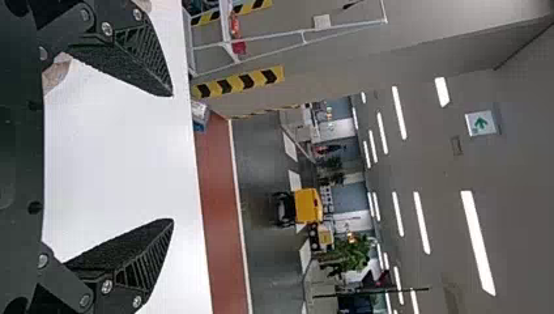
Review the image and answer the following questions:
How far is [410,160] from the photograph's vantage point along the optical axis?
606.6 centimetres

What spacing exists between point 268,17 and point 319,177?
9.082 metres

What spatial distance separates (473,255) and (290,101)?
10.677ft

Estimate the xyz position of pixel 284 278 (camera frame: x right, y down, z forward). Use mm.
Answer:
(46, 1987, 4600)

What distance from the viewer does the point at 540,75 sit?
6.992 ft

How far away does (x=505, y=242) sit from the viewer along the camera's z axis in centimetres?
295.5

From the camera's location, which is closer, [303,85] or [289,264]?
[303,85]

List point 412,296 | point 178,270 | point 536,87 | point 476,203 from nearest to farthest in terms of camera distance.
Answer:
point 178,270
point 536,87
point 476,203
point 412,296

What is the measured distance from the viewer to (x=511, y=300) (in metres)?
3.033

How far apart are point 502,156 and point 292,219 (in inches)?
120.59

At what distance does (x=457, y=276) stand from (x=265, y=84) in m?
4.388

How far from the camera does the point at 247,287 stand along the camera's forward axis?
3013 millimetres

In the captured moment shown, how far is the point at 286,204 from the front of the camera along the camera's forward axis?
16.062 feet

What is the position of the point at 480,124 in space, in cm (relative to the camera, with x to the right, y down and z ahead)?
(192.0, -29.7, 271.6)

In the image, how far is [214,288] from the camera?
2287mm

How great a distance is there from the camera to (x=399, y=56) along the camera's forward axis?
85.53 inches

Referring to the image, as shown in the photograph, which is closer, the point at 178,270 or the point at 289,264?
the point at 178,270

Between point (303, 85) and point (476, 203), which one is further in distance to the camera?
point (476, 203)

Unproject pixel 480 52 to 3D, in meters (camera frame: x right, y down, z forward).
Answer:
(1.608, -0.830, 2.272)

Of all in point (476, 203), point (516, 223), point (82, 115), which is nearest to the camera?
point (82, 115)

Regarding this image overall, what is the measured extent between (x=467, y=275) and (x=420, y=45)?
3.635 m

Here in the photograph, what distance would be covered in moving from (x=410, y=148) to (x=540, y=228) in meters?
3.626

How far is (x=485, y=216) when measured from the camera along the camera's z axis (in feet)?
10.736
